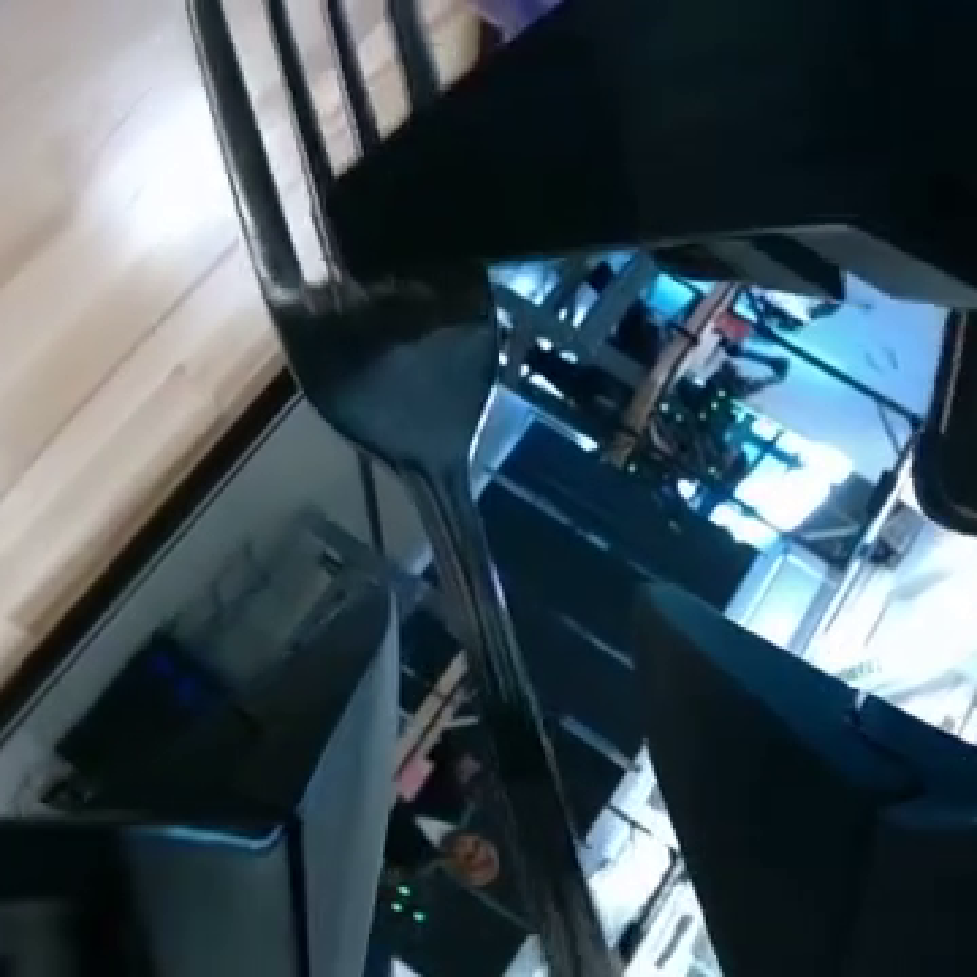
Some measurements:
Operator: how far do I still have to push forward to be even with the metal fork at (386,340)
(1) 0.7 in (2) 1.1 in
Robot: 1
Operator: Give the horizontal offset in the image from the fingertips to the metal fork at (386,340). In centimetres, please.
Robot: left 1.9 cm
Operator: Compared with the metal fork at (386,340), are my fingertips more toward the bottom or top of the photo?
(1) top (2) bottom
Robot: 2
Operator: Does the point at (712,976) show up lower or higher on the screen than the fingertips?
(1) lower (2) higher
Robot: 1
